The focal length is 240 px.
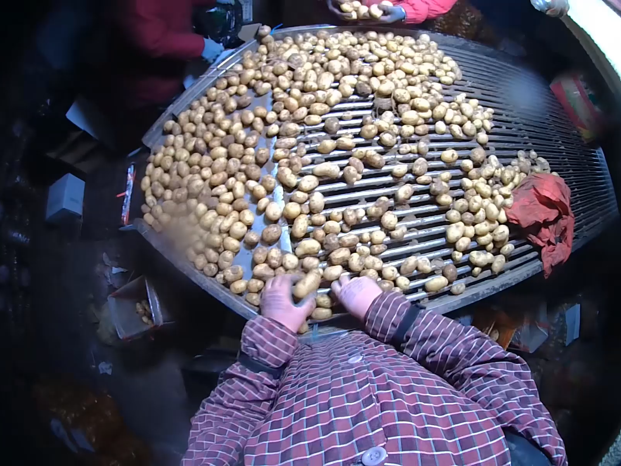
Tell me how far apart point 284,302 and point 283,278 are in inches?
2.06

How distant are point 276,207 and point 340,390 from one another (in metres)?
0.429

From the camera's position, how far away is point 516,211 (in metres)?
0.498

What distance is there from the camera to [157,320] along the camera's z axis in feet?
2.218

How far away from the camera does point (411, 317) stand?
0.380 m

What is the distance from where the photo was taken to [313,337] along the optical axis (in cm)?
49.4

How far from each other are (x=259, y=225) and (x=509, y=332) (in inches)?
43.48

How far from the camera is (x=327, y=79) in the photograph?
59.5 cm

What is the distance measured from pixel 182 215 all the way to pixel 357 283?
0.475m

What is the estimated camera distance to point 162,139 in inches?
24.38

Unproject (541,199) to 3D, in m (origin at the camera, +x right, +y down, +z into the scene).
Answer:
(0.738, -0.107, 0.491)

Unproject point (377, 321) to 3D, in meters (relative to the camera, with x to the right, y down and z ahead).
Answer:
(0.116, 0.159, 0.391)

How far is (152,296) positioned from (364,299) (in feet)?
2.494

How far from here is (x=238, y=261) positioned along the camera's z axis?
1.861 ft

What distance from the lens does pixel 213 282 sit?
524 mm

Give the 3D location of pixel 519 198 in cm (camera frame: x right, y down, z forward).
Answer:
(62.0, -10.4, 50.6)

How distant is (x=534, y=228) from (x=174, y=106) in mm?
1221

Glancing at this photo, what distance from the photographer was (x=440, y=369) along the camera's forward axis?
29.7 cm
